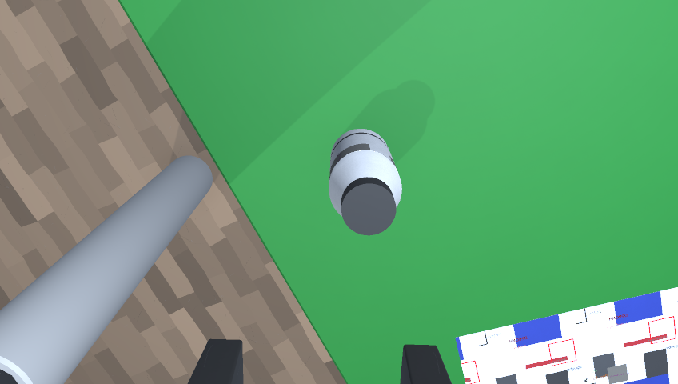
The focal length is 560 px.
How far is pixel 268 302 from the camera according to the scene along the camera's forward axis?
46.60 inches

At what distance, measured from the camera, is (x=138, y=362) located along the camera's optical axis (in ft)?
4.023

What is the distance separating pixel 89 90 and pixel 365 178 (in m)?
0.907

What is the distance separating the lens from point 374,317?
0.457 metres

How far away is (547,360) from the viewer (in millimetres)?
470

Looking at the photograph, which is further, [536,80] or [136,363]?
[136,363]

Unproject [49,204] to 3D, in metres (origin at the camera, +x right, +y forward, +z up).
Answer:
(-0.583, 1.118, -0.025)

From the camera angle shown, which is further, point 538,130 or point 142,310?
point 142,310

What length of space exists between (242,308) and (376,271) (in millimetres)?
801

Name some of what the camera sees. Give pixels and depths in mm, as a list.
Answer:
- bottle [364, 182]: 302 mm

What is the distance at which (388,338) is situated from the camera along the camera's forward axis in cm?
46.4

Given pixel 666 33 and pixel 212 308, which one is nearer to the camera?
pixel 666 33

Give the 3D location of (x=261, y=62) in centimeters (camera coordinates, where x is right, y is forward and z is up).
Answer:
(-5.6, 39.7, 9.2)

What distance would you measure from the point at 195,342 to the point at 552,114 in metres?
1.007

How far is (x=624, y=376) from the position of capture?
475 millimetres

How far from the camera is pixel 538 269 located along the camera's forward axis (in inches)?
17.53

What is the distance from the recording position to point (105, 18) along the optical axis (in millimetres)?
1012

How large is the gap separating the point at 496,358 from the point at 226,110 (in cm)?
30.1
